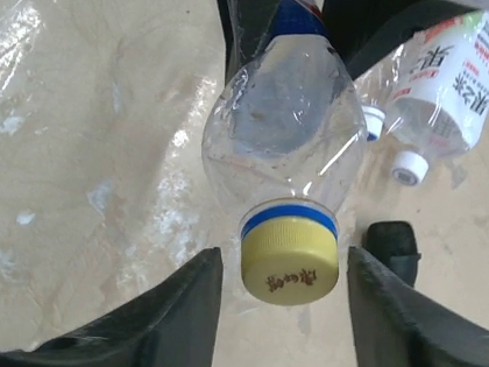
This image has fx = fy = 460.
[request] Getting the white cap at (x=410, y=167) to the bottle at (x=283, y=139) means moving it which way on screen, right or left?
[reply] left
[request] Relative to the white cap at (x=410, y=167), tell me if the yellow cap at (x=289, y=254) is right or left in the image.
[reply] left
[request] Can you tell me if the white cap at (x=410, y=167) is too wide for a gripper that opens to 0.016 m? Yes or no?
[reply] yes
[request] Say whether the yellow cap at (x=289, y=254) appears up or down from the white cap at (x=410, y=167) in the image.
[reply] down
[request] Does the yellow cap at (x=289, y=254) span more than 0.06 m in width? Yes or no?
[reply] no
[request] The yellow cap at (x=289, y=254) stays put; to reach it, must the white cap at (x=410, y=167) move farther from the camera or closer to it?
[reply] closer
